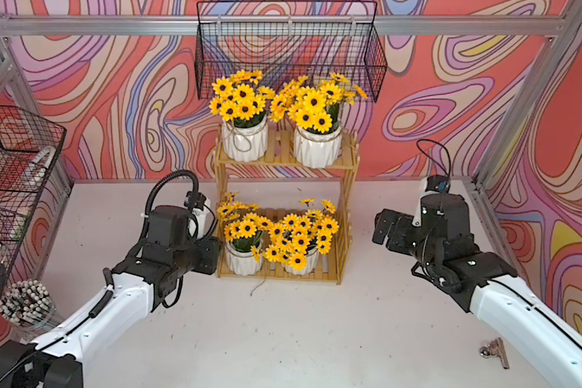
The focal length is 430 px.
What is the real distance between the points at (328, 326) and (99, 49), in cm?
79.7
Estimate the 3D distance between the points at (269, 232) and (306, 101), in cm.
29.4
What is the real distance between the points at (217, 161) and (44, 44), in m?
0.472
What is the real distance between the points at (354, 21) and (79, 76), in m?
0.634
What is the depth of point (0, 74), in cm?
92.2
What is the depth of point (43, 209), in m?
1.152
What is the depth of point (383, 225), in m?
0.770
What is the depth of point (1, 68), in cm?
93.4
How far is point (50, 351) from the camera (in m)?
0.461
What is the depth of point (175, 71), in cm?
101.6
